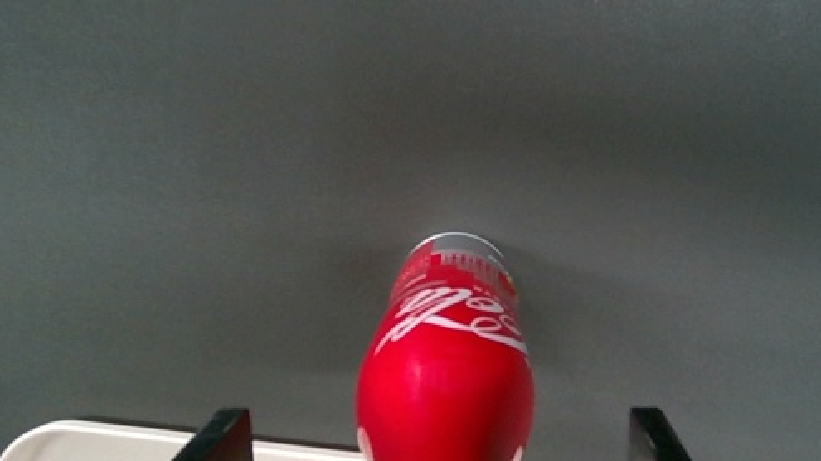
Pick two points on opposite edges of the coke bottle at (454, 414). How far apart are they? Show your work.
Physical size ~ 4.4 cm
Endpoints: (357, 413), (532, 416)
Size in the image = sqrt((532 - 357)**2 + (416 - 413)**2) = 175 px
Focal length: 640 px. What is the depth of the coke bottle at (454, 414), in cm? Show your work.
Depth = focal length * physical size / size in the image = 640 * 4.4 / 175 = 16.1 cm
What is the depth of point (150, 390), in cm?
28.6
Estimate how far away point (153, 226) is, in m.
0.273
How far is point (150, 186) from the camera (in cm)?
27.0
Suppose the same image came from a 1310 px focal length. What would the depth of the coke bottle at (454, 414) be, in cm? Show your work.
Depth = focal length * physical size / size in the image = 1310 * 4.4 / 175 = 32.9 cm
